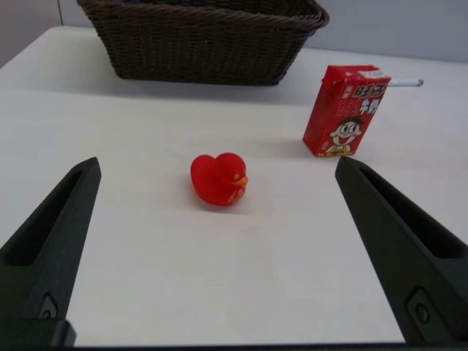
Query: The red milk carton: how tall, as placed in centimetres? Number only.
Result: 8.6
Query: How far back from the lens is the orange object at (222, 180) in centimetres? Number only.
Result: 24.2
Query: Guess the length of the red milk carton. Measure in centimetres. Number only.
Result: 9.0
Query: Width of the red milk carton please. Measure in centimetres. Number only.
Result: 5.6
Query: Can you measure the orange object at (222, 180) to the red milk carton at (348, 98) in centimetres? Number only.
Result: 14.4
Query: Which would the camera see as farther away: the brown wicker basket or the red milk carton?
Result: brown wicker basket
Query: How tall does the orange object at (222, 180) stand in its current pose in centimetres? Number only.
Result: 3.7
